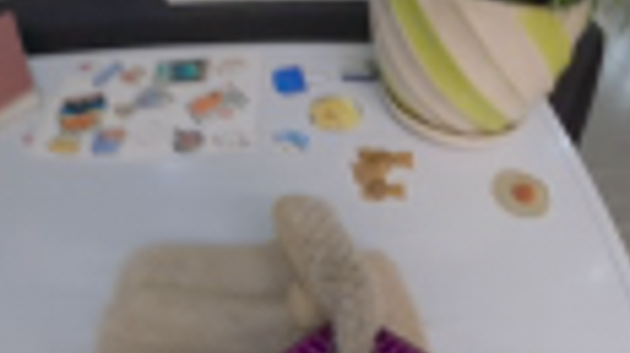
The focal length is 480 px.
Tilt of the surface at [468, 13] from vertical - 3°
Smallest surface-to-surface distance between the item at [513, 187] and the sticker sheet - 20 centimeters
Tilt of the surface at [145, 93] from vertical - 88°
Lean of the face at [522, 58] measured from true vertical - 6°
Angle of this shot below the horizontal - 46°
